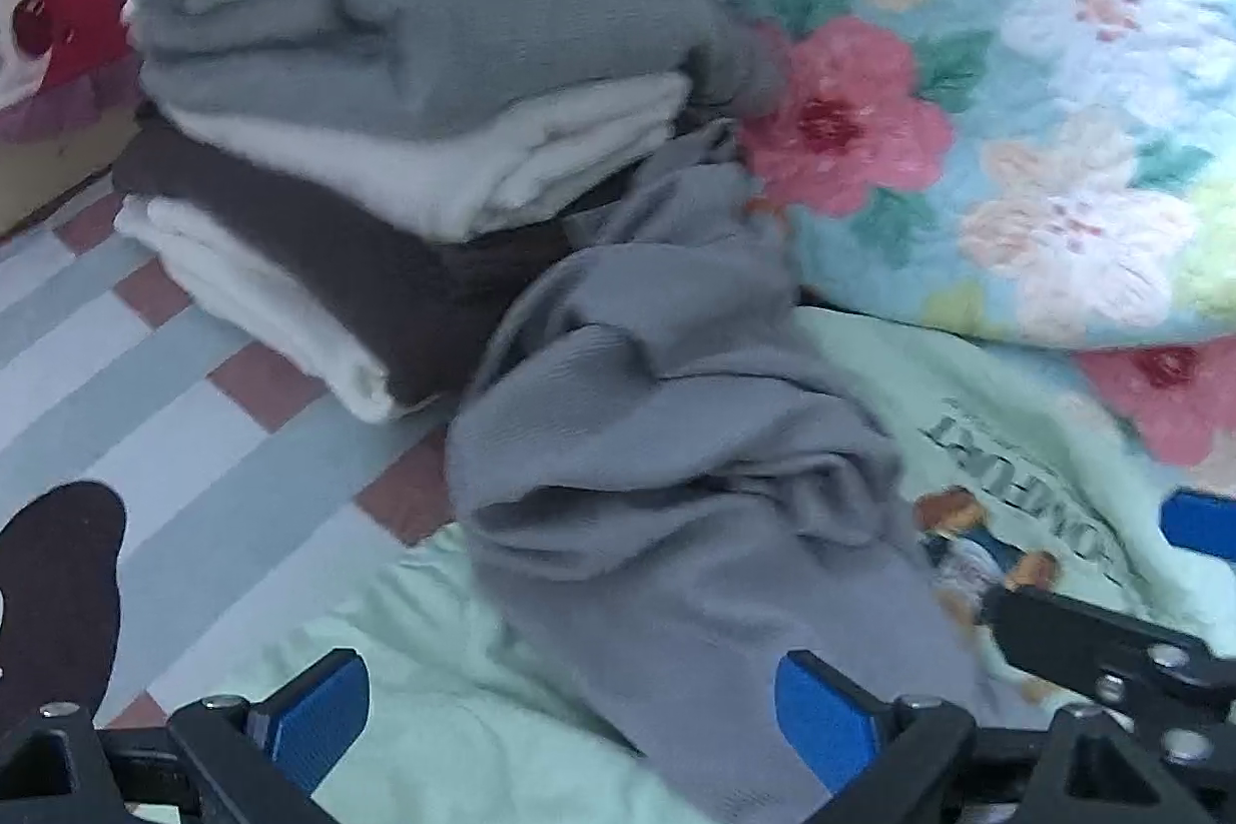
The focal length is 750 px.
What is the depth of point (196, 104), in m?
0.335
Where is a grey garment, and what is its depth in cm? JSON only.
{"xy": [676, 503], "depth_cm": 28.3}
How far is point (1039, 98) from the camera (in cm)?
35.2
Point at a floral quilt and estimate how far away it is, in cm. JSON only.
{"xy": [1071, 109], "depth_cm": 34.1}
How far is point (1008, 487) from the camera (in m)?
0.364
